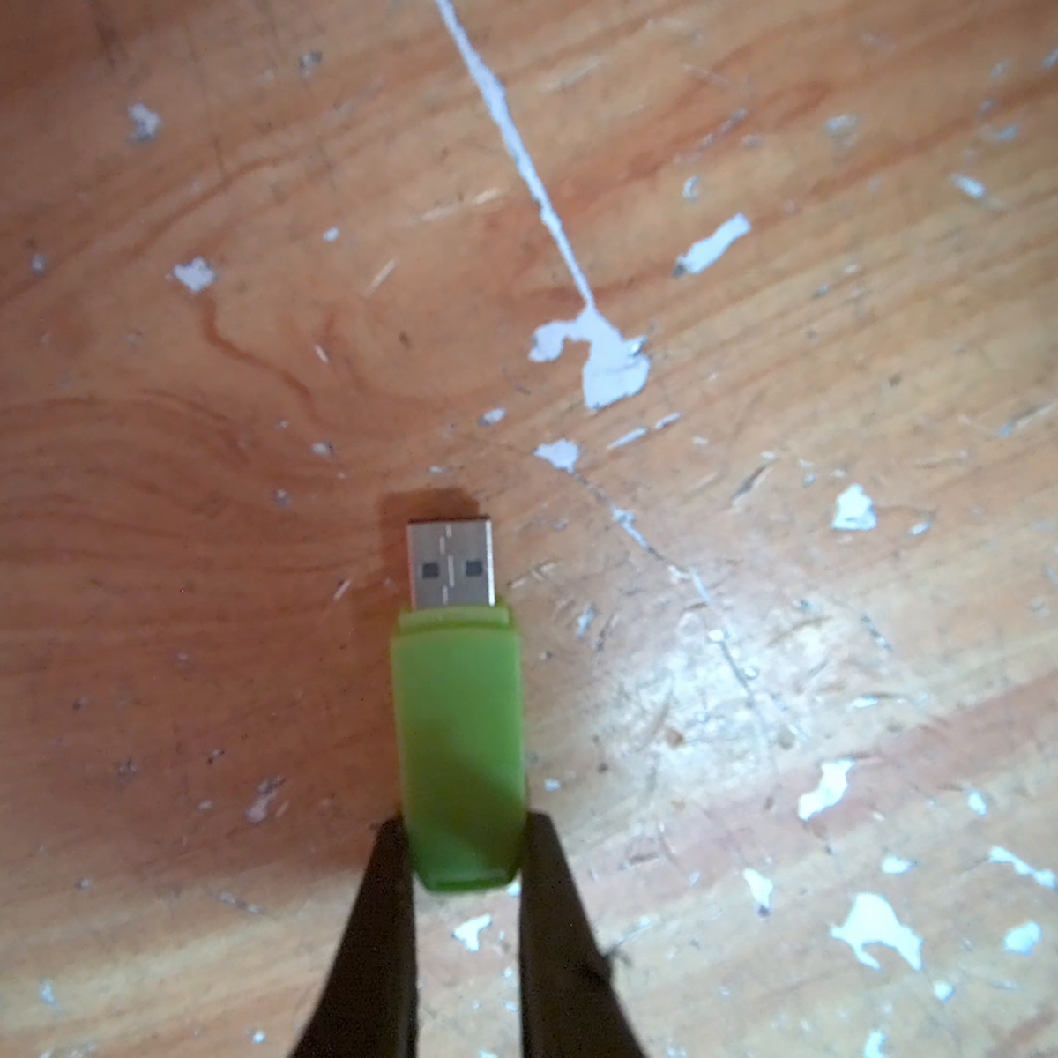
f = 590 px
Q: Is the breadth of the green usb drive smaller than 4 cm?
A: Yes
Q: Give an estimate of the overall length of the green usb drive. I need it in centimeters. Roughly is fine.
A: That's around 5 cm.
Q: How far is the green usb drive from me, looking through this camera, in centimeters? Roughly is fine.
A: 9 cm.
